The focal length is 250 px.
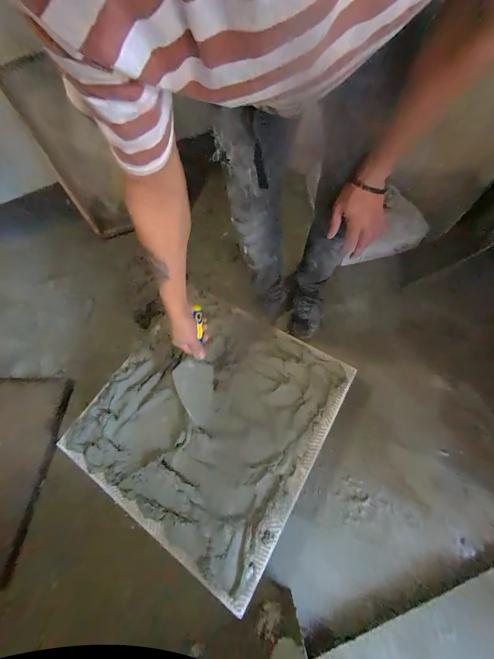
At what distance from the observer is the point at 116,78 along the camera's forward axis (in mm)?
207

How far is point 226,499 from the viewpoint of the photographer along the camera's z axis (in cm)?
58.3

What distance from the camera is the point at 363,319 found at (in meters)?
1.052

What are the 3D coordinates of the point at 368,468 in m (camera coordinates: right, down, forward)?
(0.386, 0.442, 0.796)

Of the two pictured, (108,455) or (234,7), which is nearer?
(234,7)

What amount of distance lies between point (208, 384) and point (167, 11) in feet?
2.045

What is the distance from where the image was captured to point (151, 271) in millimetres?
1033

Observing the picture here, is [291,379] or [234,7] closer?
[234,7]

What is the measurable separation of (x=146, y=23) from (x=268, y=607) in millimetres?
1046

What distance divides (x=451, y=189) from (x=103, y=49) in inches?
45.27

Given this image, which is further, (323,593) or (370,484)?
(370,484)

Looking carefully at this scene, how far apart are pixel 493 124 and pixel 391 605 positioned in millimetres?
1405

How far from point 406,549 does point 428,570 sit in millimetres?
60

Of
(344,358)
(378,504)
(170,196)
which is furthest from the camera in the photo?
(344,358)

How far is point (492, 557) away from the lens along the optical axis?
2.171ft

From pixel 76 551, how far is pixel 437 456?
1158mm

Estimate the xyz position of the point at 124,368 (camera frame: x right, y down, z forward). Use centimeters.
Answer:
(-36.3, 11.6, 74.1)

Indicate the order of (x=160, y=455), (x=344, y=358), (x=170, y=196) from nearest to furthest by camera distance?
(x=170, y=196), (x=160, y=455), (x=344, y=358)

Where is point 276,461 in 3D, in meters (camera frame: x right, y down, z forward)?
(0.072, 0.319, 0.606)

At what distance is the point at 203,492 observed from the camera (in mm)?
590

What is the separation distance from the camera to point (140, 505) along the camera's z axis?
0.596 metres

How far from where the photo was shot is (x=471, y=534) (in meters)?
0.696

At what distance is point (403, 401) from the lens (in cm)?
90.3
